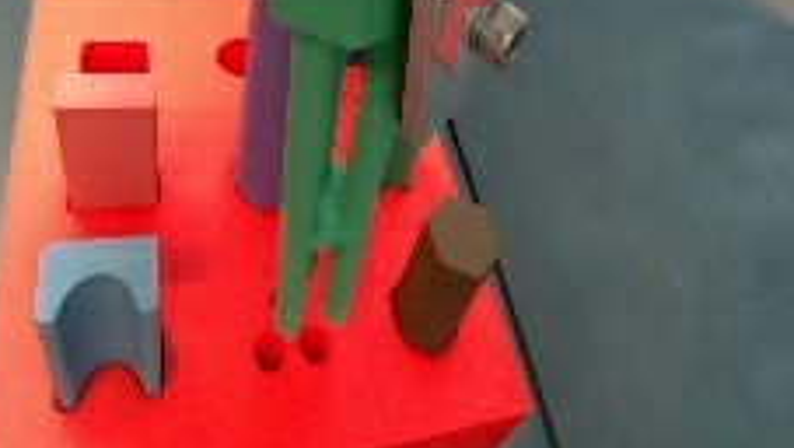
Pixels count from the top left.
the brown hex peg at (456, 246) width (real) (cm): 3
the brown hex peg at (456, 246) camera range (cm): 23
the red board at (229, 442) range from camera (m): 0.22
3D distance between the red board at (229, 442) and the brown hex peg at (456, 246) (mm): 109
